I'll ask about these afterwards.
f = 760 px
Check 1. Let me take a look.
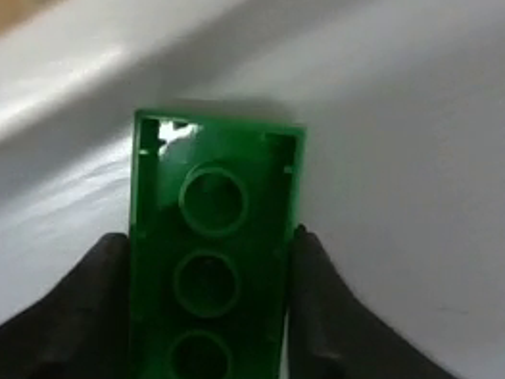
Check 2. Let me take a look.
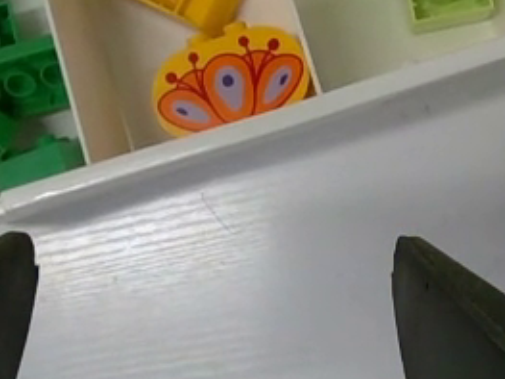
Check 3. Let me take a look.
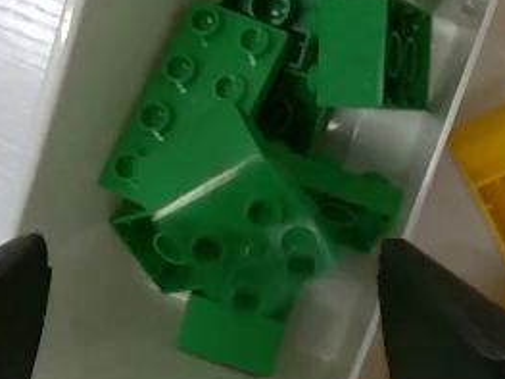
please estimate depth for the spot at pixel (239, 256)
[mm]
217 mm
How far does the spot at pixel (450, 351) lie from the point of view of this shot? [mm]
97 mm
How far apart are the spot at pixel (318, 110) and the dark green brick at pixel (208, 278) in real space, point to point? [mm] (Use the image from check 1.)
39 mm
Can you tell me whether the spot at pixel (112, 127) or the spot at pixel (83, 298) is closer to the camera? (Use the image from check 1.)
the spot at pixel (83, 298)
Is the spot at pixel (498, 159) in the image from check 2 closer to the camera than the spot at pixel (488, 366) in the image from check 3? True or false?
false
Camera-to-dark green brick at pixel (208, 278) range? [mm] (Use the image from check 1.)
136 mm
